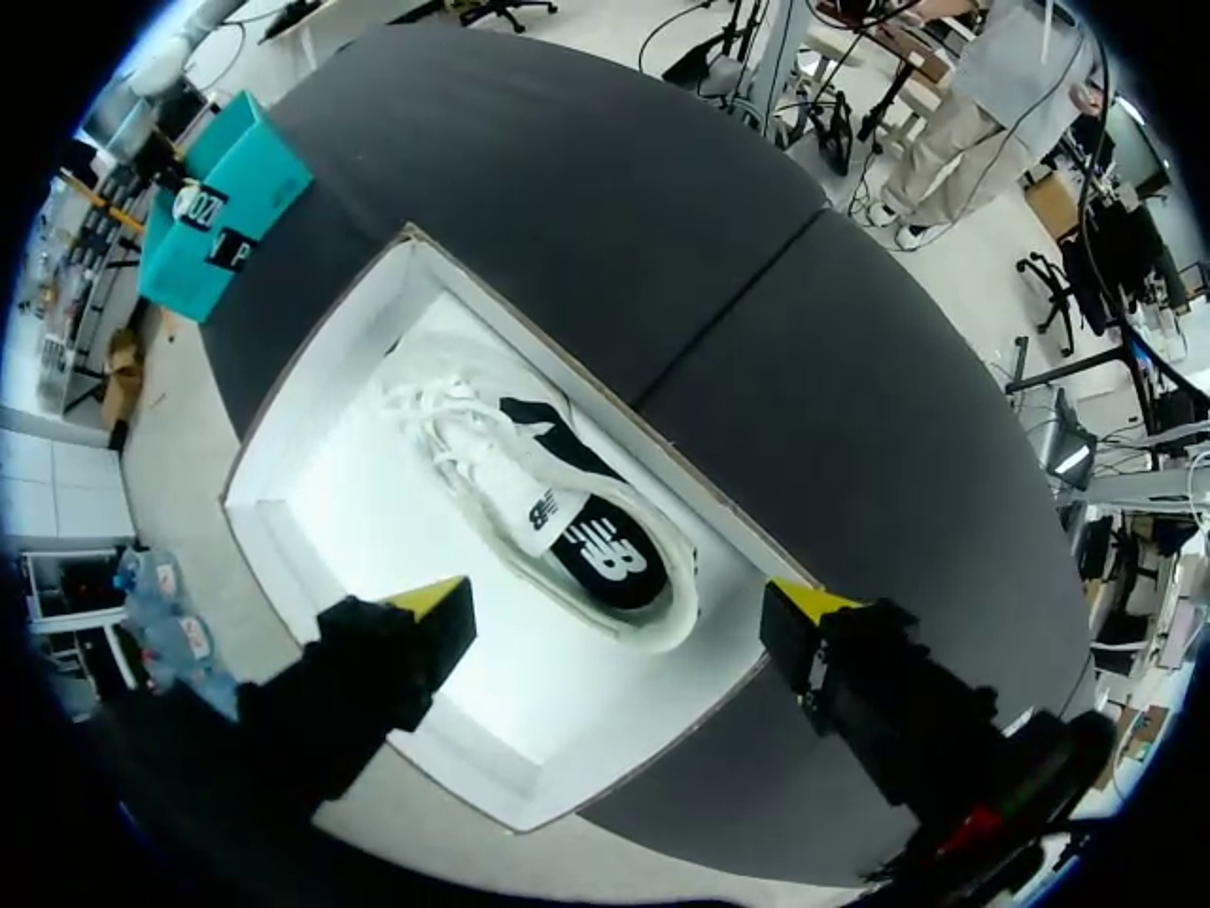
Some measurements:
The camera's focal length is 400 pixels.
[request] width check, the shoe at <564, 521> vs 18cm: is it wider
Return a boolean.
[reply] false
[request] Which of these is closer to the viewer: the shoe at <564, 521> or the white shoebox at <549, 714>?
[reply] Pretty sure it's the shoe.
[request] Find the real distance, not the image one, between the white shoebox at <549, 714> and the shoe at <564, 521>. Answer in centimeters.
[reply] Straight line: 20.4cm.
